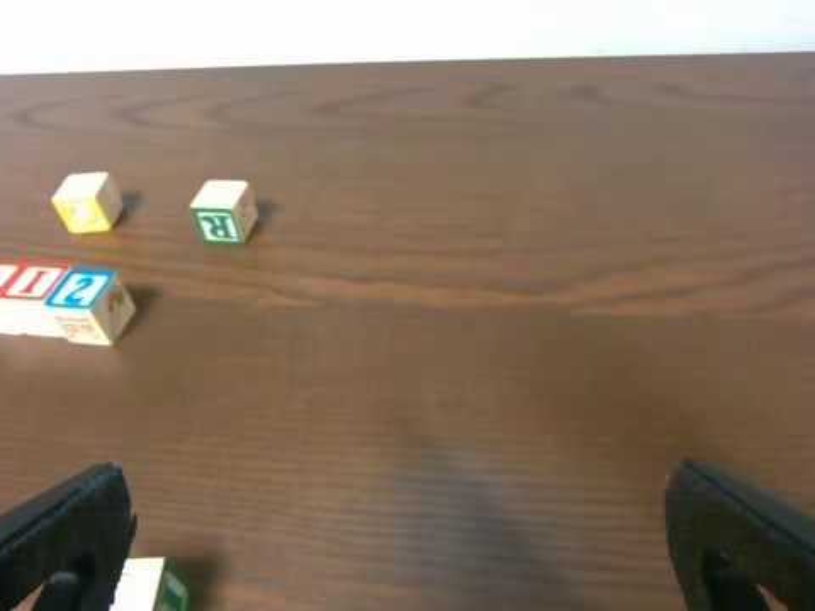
Question: Cutting away the image from the top down, is the blue-faced cube at (x=90, y=304) gone before the block at (x=221, y=206)?
Answer: no

Question: From the camera's view, which of left or right makes the statement 'the block at (x=221, y=206) lies to the ___ of the blue-faced cube at (x=90, y=304)' true?
Answer: right

Question: From the camera's view, to catch the block at (x=221, y=206) before it topples sideways into the blue-faced cube at (x=90, y=304), put the support on its left or right side?
Answer: left

